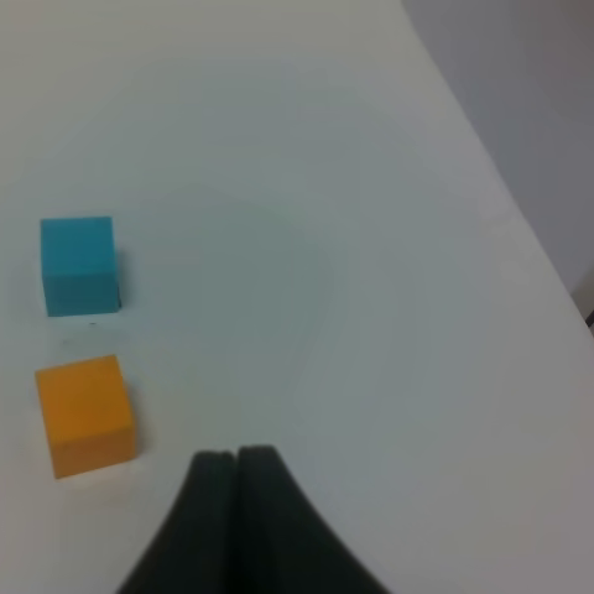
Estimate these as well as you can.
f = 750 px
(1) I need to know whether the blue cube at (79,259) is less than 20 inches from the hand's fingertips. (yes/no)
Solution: Yes.
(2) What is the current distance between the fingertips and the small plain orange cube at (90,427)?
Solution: Around 0.239 metres.
